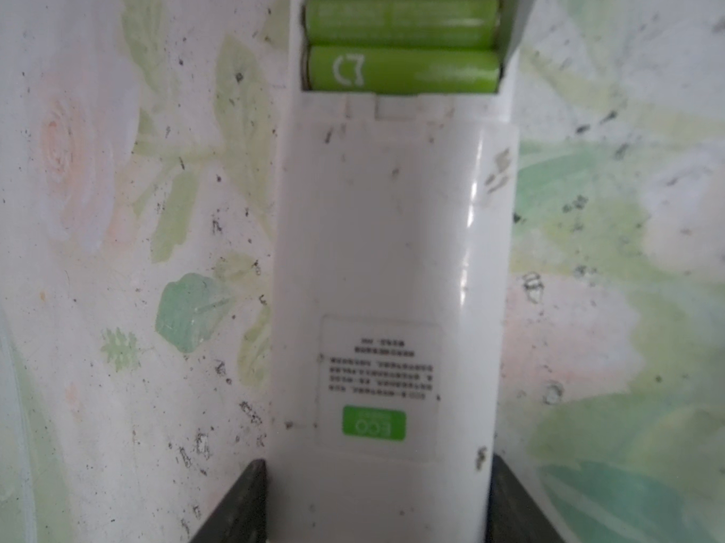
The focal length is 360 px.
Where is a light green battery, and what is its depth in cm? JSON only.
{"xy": [418, 19], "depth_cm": 7.5}
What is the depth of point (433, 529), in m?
0.083
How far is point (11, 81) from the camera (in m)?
0.213
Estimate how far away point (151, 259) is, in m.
0.164
